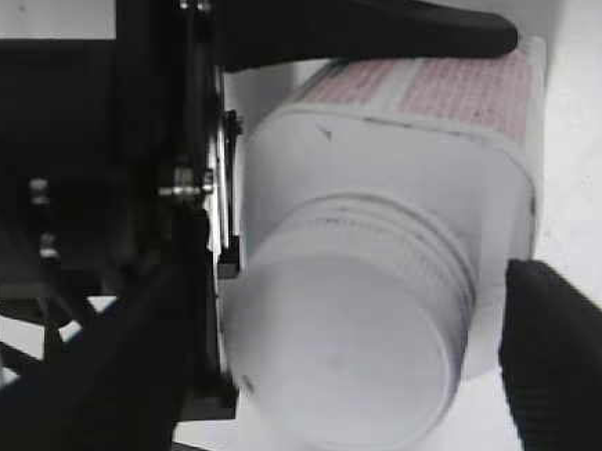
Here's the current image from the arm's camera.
Depth estimate for the cap at (354,345), please. I need it in cm. Tell me briefly.
About 10.1 cm.
Camera distance of the bottle at (460,129) in cm? Tell me briefly.
About 11.7 cm.
what's the side-to-side gap from the fingers to the cap at (354,345)
I need it in cm. Tell me briefly.
From here, 0.1 cm right.
How should I move, left or right, to get my gripper in line with the bottle at (460,129)? Tell me briefly.
Right, I think.
The bottle at (460,129): how far above or below the gripper axis, as the wrist camera sees it in cm? Tell me briefly.
Just 3.1 cm up.
